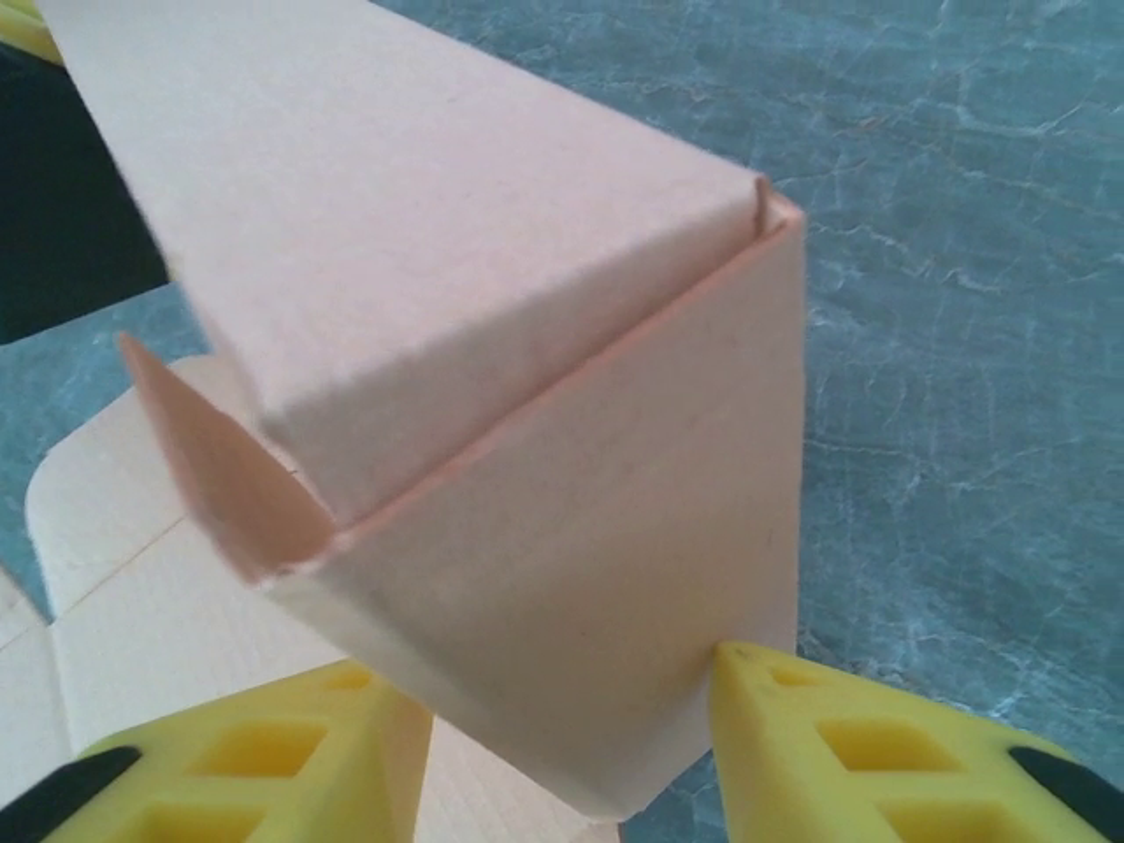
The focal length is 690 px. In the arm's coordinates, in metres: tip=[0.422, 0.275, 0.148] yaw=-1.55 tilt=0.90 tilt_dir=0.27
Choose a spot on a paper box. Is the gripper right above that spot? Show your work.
Paper box: pixel (504, 311)
Going straight down, the gripper lands at: (571, 674)
Offset right in the image ≈ 0.013 m (measured parallel to the ground, though from here the point appears left of the landing spot)
Offset up in the image ≈ 0.019 m
Image right, in the arm's axes = (cos(yaw), sin(yaw)) = (cos(-1.55), sin(-1.55)) = (0.021, -1.000)
Image up, in the arm's axes = (-sin(yaw), cos(yaw)) = (1.000, 0.021)
Move = offset right · image right + offset up · image up = 0.013 · (0.021, -1.000) + 0.019 · (1.000, 0.021) = (0.019, -0.013) m
Goal = tip + move = (0.422, 0.275) + (0.019, -0.013) = (0.441, 0.262) m
Length of the move = √(0.019² + (-0.013)²) = 0.023 m
Lined up (within 0.02 m)? 0.023 ≥ 0.02, so no
